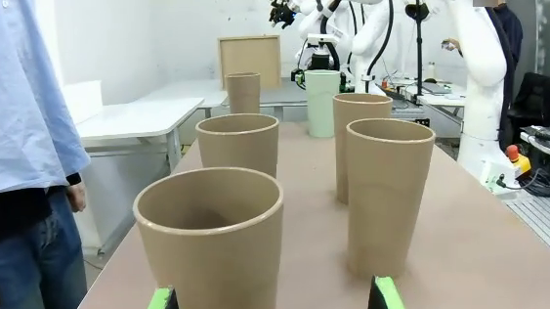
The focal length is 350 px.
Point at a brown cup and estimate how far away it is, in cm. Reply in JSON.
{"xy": [242, 140], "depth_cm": 33.6}
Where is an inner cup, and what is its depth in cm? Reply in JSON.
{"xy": [386, 130], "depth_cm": 35.6}
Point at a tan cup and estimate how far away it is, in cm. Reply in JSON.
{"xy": [230, 302], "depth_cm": 19.3}
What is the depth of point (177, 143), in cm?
134.3
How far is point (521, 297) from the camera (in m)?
0.283
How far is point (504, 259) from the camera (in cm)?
34.8
